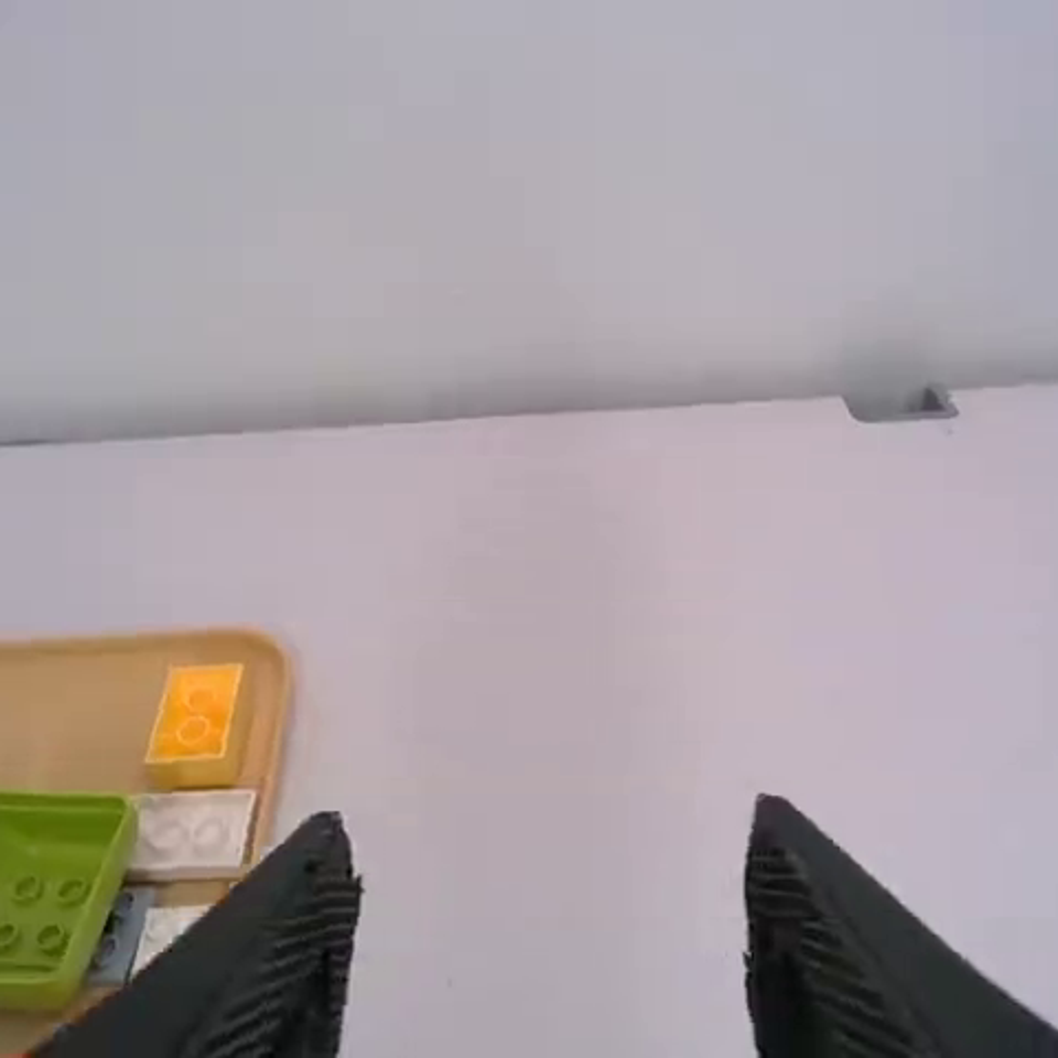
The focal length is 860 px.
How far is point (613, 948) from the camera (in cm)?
30.7
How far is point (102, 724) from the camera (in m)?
0.381
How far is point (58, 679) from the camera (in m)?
0.401
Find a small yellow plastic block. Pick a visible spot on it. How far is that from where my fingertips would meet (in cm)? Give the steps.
Where the fingertips would meet: at (547, 849), depth ≈ 9.5 cm
Small yellow plastic block: at (199, 728), depth ≈ 35.3 cm
Forward = object depth - fingertip depth = 35.3 - 9.5 = 25.8 cm
Right of the fingertips ≈ -14.2 cm
Down from the fingertips ≈ 4.4 cm
Distance = sqrt(forward^2 + right^2 + down^2) = sqrt(25.8^2 + (-14.2)^2 + 4.4^2) = 29.8 cm
